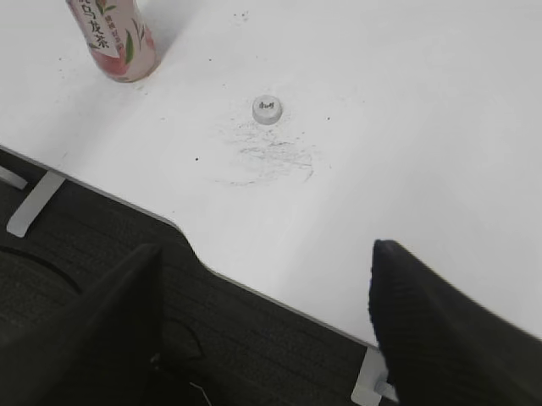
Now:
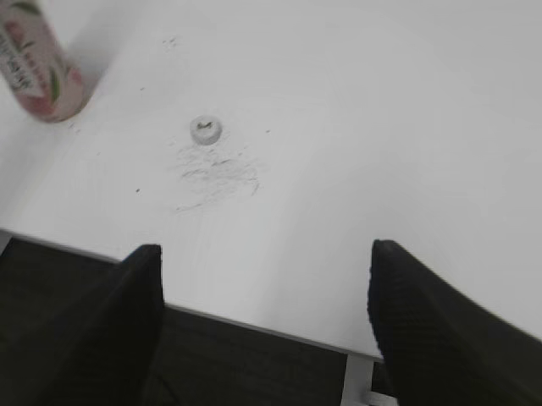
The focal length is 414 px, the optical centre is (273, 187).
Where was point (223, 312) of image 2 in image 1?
[262, 290]
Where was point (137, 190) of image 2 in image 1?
[195, 159]
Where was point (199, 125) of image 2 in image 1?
[261, 104]
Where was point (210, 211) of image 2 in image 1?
[261, 190]
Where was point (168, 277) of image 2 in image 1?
[214, 249]
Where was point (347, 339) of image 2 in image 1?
hidden
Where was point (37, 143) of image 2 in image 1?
[107, 101]
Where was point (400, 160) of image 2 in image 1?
[461, 166]
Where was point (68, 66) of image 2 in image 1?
[143, 30]
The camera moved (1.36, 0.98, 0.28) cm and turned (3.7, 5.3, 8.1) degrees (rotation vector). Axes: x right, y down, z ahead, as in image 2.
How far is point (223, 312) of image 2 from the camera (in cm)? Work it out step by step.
Match in image 1: (262, 290)
Lens distortion: small
Without the rotation = (262, 290) rotated by (-3.7, -5.3, -8.1) degrees = (240, 323)
Parallax in x = 240 − 223 = 17 px
Pixels from centre = 240 − 273 = -33 px
Depth = (focal length × move right − pixels from centre × move ahead) / parallax = (414 × 1.36 − (-33) × 0.28) / 17 = (563.04 − (-9.24)) / 17 = 572.28 / 17 = 33.7 cm
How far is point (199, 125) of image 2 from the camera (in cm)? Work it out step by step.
Match in image 1: (261, 104)
Lens distortion: small
Without the rotation = (261, 104) rotated by (-3.7, -5.3, -8.1) degrees = (213, 136)
Parallax in x = 213 − 199 = 14 px
Pixels from centre = 213 − 273 = -60 px
Depth = (focal length × move right − pixels from centre × move ahead) / parallax = (414 × 1.36 − (-60) × 0.28) / 14 = (563.04 − (-16.8)) / 14 = 579.84 / 14 = 41.4 cm
